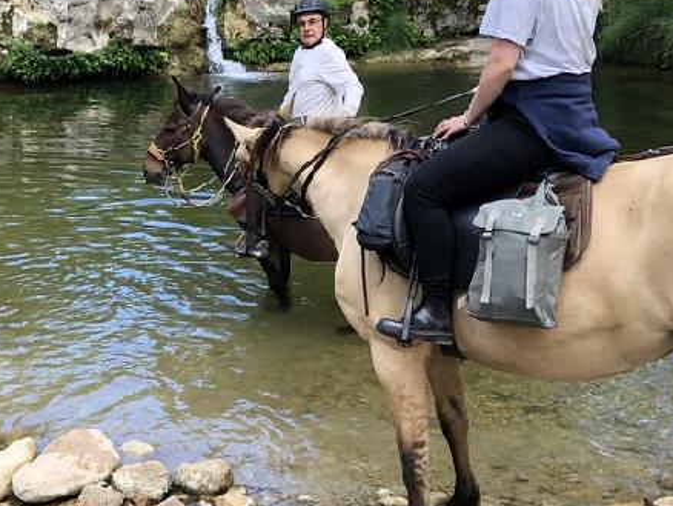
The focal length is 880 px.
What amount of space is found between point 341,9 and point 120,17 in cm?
553

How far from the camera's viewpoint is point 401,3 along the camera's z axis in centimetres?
2221

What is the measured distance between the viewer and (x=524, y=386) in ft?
19.2

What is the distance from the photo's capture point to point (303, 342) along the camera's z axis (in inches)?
256

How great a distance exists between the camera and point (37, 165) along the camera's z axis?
11.6 m

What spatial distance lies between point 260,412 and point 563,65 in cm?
292

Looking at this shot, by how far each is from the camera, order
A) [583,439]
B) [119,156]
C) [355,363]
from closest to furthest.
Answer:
[583,439], [355,363], [119,156]

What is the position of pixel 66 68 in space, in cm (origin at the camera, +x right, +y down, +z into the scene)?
(-598, -409, 1885)

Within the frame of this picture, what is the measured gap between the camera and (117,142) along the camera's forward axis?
13.2m

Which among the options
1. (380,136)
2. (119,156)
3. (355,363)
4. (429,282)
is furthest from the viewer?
(119,156)

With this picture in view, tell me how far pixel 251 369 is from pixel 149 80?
1471 cm

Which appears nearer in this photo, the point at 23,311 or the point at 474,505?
the point at 474,505

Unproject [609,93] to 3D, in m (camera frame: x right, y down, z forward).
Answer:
(4.80, -2.87, 16.32)

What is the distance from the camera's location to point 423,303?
3.72 meters

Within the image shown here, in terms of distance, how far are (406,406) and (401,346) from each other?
257mm

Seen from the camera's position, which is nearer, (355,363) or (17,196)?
(355,363)

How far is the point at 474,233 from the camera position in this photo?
3607 millimetres

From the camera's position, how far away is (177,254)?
828cm

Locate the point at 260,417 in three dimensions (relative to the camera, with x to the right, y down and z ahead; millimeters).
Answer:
(-465, 982, 5341)

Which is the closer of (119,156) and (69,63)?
(119,156)

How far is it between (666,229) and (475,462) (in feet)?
6.48

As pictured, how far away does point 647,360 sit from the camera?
369cm

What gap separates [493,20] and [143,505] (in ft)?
8.97
